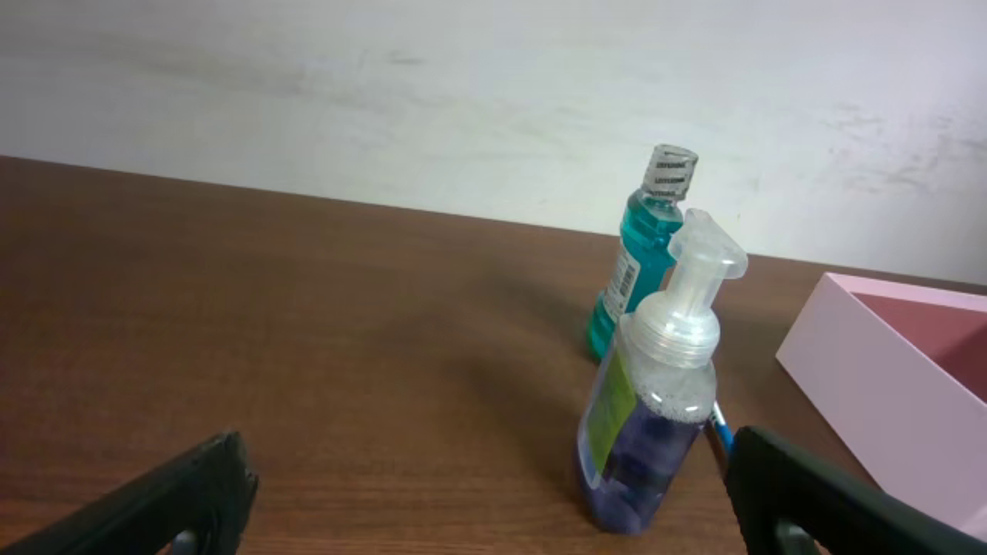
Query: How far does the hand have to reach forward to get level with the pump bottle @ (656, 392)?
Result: 12.0 cm ahead.
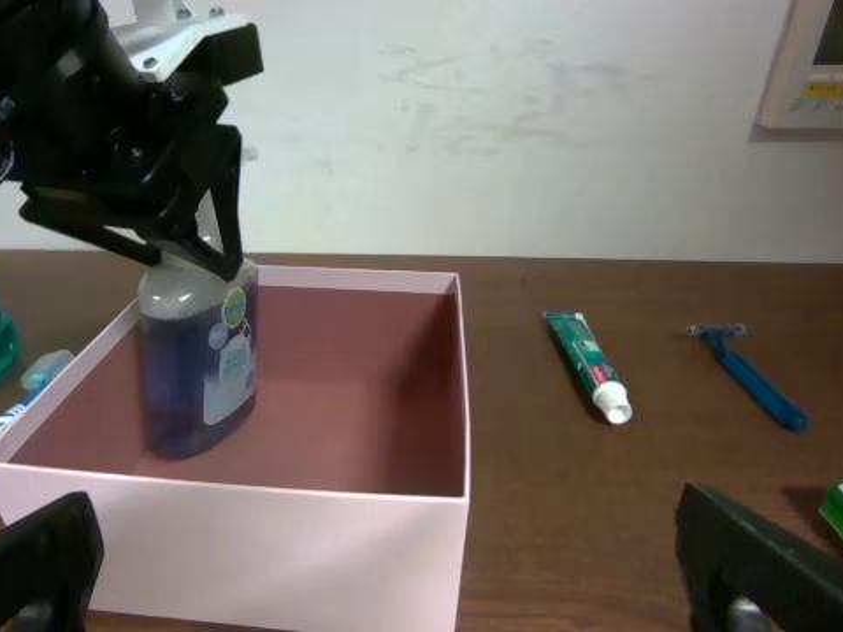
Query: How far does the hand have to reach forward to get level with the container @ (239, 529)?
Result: 9.3 cm ahead.
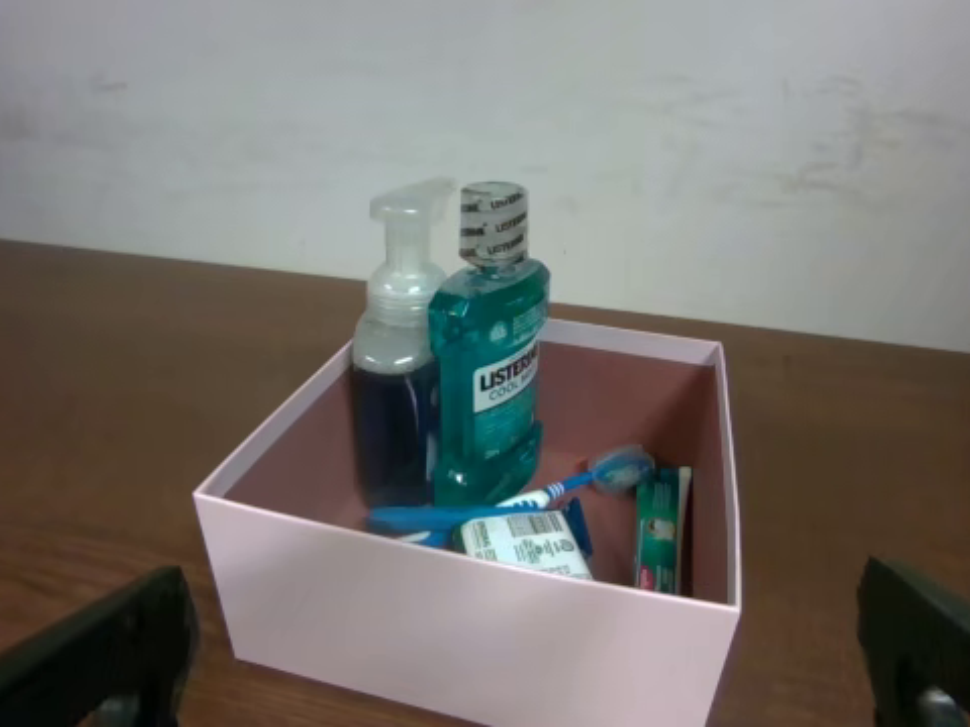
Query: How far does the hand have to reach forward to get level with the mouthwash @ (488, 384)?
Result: 21.6 cm ahead.
